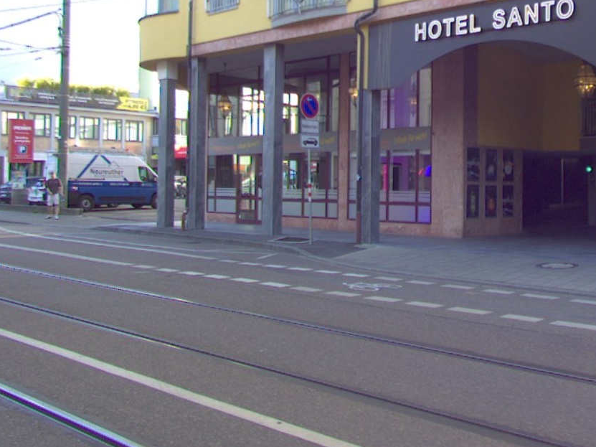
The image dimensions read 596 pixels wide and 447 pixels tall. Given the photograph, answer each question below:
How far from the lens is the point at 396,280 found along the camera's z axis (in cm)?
1212

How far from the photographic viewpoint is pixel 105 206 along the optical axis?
3434 cm

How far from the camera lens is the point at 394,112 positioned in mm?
19513

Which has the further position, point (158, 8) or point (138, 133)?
point (138, 133)

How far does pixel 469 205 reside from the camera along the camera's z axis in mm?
17857

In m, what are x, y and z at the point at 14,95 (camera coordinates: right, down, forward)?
(-19.29, -8.75, 53.74)

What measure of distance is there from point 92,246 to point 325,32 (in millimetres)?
8222

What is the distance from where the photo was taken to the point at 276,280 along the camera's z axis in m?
12.2

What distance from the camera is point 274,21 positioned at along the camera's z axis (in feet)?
61.0

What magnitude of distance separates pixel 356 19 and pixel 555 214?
16.9 meters

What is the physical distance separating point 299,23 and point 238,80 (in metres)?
8.91

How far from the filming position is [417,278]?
1214 cm

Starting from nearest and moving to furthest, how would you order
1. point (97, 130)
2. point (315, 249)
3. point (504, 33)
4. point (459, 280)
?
point (459, 280), point (504, 33), point (315, 249), point (97, 130)

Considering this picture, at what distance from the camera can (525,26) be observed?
1291cm

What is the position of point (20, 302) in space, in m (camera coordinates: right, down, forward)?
(-3.47, 0.94, 10.15)

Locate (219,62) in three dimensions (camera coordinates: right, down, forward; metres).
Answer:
(-2.31, -4.74, 22.25)

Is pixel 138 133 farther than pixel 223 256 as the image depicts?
Yes

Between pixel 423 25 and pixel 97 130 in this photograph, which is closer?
pixel 423 25

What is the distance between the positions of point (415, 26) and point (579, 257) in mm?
5906

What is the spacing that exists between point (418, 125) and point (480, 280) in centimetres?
804

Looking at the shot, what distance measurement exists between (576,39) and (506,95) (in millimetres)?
6747

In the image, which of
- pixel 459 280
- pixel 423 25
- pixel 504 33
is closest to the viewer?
pixel 459 280

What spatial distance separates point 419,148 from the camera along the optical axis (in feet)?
61.4
